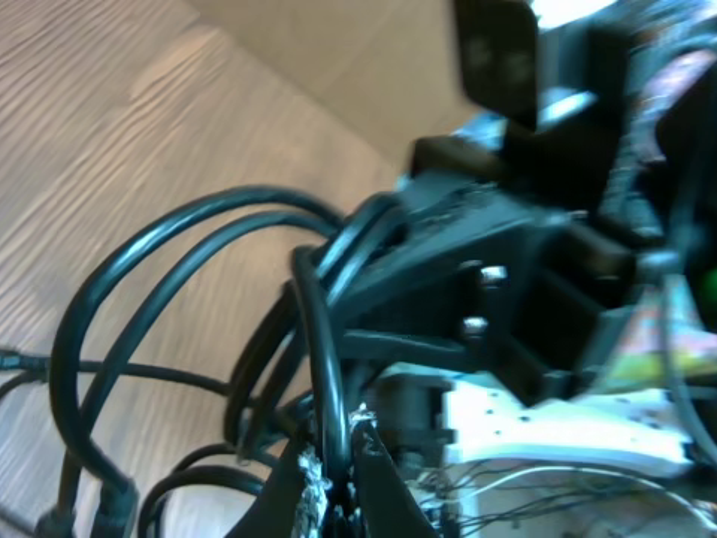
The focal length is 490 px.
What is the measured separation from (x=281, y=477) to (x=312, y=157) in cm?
73.6

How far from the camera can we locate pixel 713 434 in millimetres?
399

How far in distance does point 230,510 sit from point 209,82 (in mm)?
563

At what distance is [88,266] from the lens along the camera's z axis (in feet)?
1.533

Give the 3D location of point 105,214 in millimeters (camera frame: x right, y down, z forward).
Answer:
(-268, -58, 504)

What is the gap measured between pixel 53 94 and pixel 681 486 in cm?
72.3

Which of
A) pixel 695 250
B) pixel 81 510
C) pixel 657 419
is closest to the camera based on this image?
pixel 695 250

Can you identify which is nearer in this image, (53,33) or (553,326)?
(553,326)

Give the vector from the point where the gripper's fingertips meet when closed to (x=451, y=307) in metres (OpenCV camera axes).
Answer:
(0.035, -0.021, 0.069)

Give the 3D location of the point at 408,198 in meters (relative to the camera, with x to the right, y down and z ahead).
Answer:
(0.017, -0.024, 0.164)

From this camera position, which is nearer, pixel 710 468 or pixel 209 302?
pixel 710 468

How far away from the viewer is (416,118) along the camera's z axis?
835 millimetres

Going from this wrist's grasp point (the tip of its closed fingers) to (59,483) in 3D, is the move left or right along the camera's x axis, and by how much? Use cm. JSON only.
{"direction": "left", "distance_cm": 23.5}

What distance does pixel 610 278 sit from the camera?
15.3 centimetres

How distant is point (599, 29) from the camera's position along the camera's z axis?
0.415ft

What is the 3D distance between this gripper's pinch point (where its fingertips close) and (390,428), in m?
0.346

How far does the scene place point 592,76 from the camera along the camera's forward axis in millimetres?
137

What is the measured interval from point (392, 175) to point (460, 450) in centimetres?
59.0

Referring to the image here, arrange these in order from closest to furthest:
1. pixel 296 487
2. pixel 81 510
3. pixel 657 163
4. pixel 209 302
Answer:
pixel 296 487
pixel 657 163
pixel 81 510
pixel 209 302

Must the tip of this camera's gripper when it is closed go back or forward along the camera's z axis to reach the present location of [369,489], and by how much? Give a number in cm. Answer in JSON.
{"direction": "back", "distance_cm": 3.0}

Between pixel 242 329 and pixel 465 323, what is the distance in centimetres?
42.1

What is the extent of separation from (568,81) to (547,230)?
44 mm

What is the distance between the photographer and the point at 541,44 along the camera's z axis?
0.132 m

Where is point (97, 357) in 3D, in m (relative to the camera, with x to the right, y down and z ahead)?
(-0.239, 0.081, 0.435)

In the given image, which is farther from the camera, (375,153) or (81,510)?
(375,153)

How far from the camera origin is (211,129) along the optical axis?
0.657m

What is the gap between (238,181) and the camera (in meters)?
0.646
